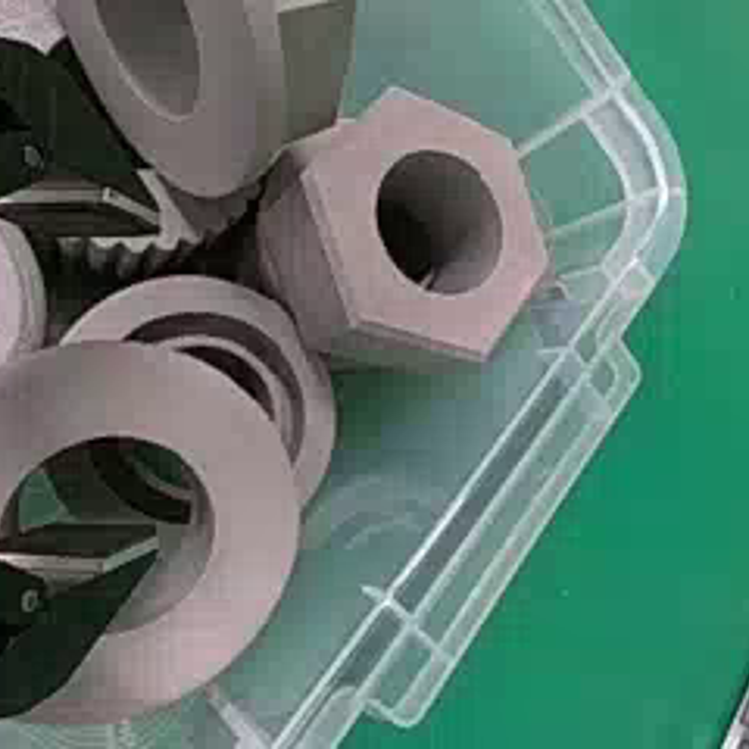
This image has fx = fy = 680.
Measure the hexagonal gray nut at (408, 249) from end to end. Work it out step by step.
True span ≈ 10.3 cm
Edges: (316, 348), (508, 144)
Apparent span = √((508 - 316)² + (348 - 144)²) = 280 px
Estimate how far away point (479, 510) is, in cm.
18.8
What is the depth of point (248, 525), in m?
0.19
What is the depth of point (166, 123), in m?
0.21
